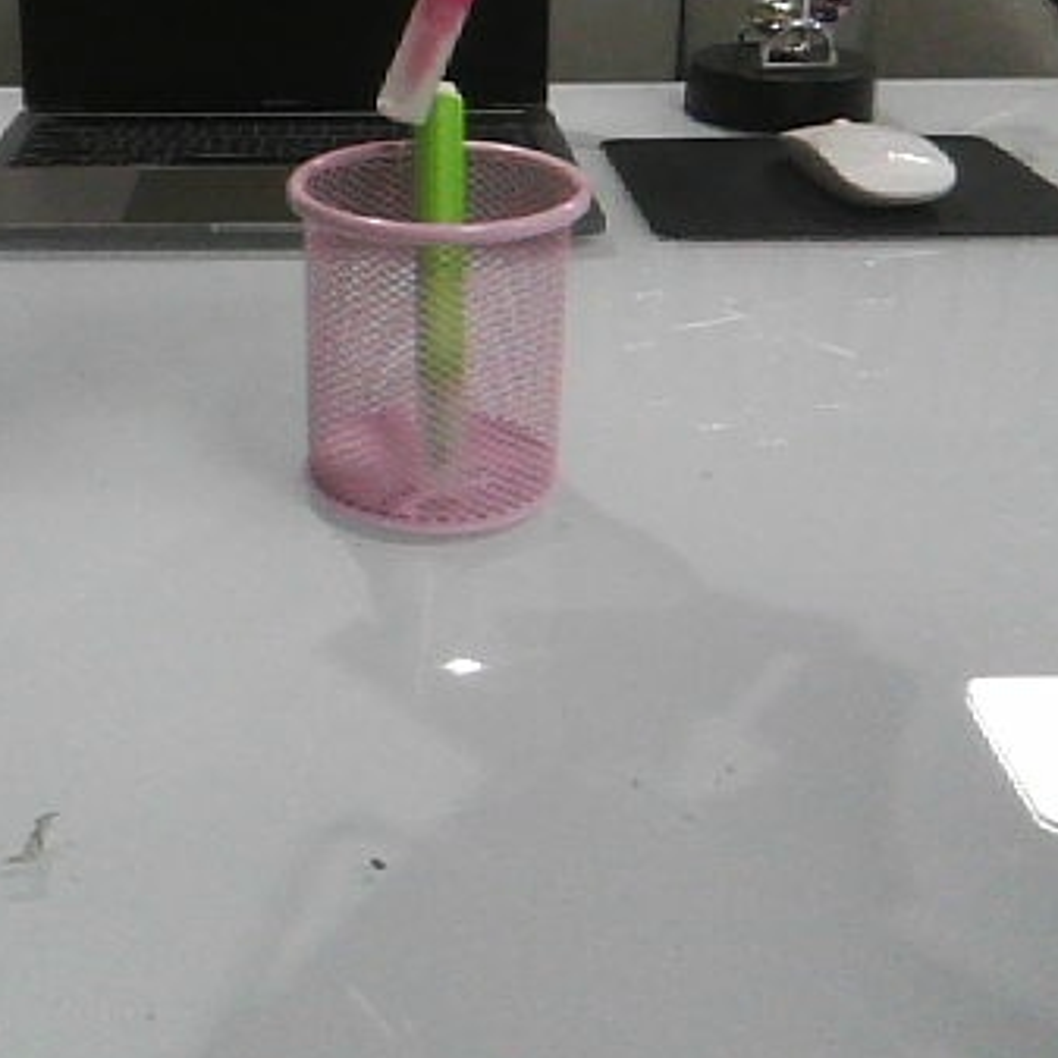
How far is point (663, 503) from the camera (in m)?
0.483
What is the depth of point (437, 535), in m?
0.458
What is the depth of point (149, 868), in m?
0.339
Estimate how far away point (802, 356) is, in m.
0.588
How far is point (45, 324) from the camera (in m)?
0.625
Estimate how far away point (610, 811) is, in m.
0.355
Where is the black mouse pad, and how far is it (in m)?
(820, 180), 0.738 m
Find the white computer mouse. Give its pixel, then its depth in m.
(883, 164), 0.731 m
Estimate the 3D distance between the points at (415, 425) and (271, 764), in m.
0.116
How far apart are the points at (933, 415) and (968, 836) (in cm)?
23.0
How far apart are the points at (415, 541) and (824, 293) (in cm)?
27.8
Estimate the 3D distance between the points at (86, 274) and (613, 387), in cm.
25.1
